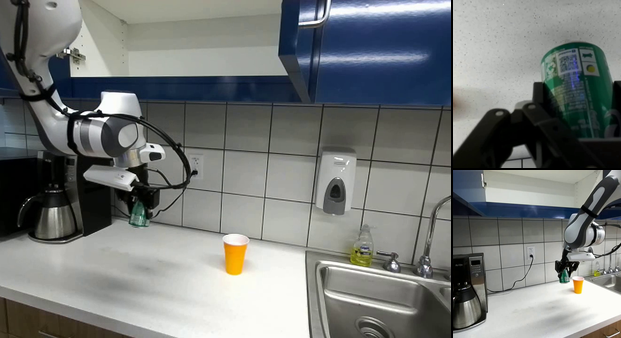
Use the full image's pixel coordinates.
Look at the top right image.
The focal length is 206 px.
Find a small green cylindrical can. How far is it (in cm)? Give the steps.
Pixel: (576, 64)
Edge pixels: (549, 100), (612, 83)
Apparent size = √((612 − 549)² + (100 − 83)²) = 65 px
True size ≈ 4.8 cm
Distance = focal length × true size ÷ apparent size = 206 × 4.8 ÷ 65 = 15.2 cm
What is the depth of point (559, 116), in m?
0.136
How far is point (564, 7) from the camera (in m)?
0.354
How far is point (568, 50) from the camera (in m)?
0.160
